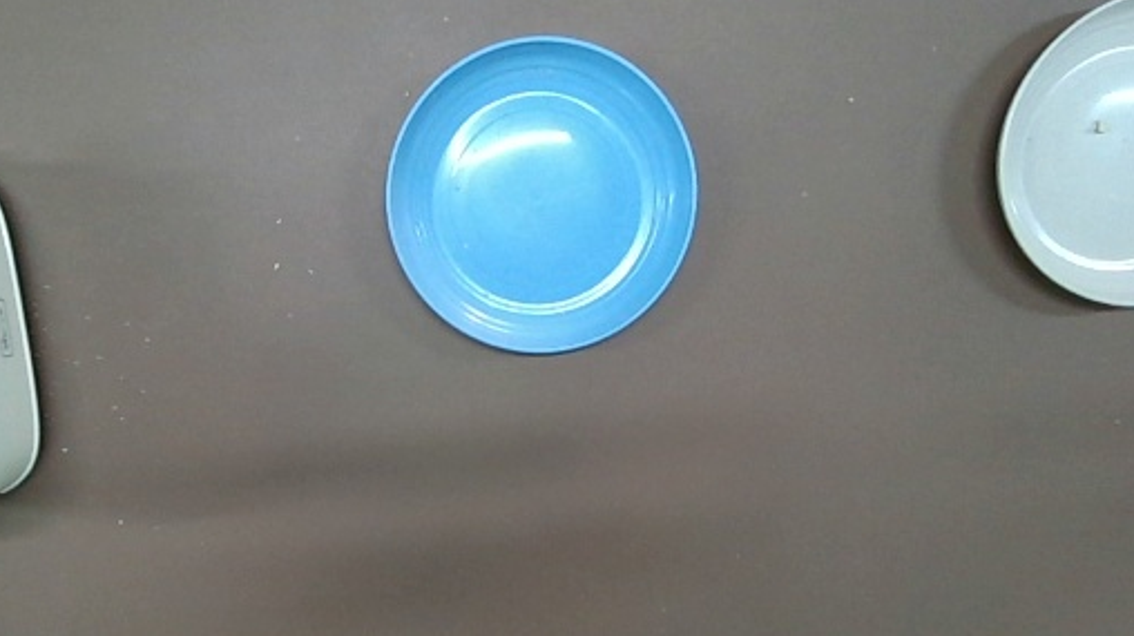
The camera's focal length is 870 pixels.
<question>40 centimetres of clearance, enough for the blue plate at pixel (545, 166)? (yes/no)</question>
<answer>Yes.</answer>
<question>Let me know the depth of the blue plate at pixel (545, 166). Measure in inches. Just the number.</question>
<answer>22.1</answer>
